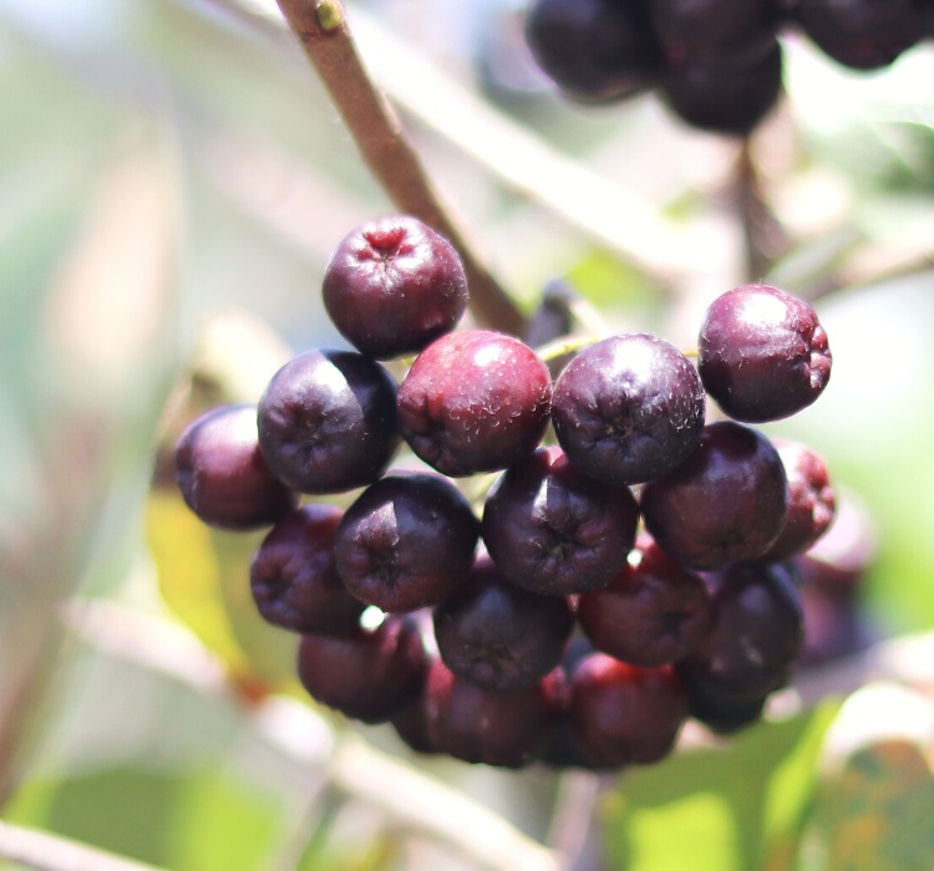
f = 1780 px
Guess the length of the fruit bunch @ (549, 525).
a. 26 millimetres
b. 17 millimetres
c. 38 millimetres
c
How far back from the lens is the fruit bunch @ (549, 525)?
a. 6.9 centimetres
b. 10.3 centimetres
b
